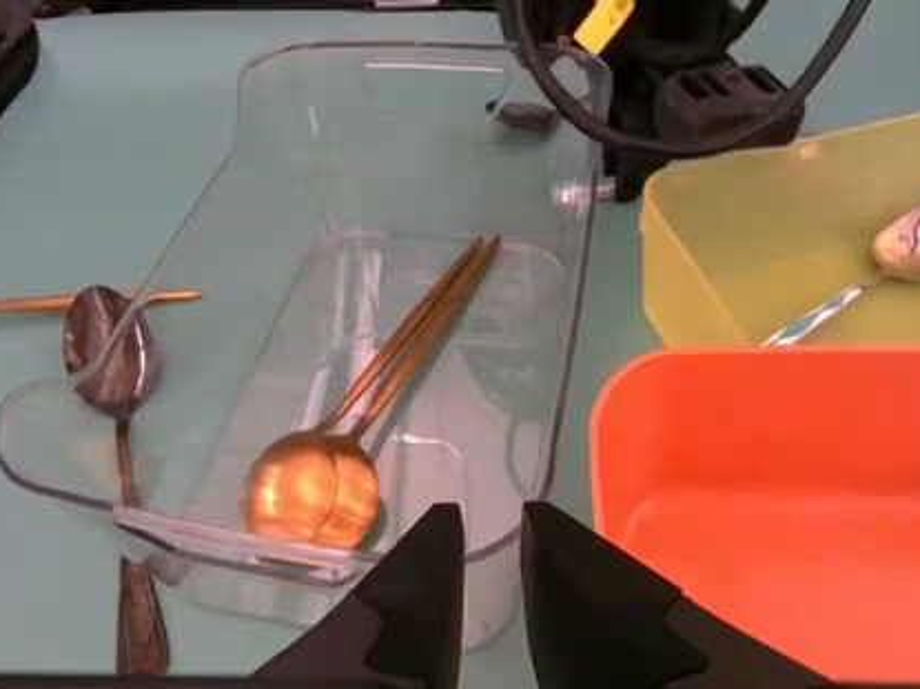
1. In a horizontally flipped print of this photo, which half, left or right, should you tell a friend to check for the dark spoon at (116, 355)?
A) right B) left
A)
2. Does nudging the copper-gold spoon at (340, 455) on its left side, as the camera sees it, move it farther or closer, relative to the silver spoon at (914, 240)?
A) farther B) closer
B)
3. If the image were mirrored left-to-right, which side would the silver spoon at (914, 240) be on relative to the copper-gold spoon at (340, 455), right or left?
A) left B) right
A)
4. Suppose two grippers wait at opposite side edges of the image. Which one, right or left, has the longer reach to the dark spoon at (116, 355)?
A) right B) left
A)
